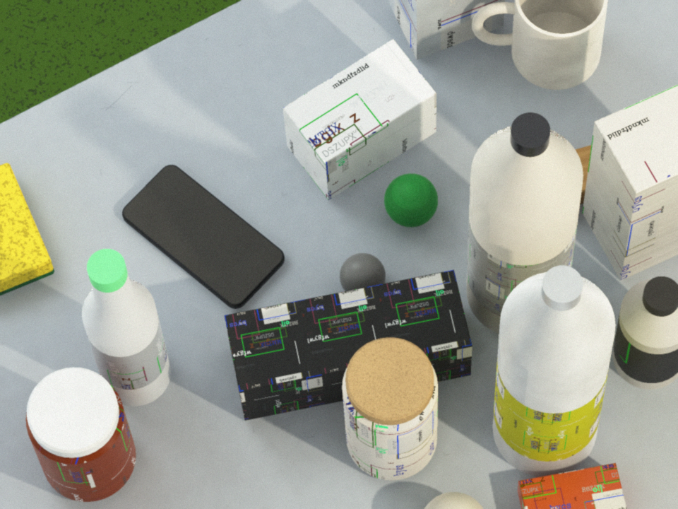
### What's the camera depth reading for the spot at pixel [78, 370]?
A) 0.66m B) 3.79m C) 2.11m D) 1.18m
C

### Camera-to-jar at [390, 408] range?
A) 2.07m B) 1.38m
A

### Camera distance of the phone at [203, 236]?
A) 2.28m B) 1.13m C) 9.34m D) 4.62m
A

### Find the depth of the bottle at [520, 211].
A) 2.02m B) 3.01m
A

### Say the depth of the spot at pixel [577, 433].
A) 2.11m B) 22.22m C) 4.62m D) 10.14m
A

